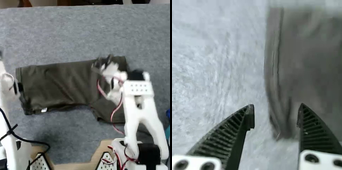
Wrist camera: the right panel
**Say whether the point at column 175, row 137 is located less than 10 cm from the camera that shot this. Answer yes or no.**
no

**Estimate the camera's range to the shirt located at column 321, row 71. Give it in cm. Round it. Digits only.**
20

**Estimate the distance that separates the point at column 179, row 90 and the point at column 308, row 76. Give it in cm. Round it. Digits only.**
17

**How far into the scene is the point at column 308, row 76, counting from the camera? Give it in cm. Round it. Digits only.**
20

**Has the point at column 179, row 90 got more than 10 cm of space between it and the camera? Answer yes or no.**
yes

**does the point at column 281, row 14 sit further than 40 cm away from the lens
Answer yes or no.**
no

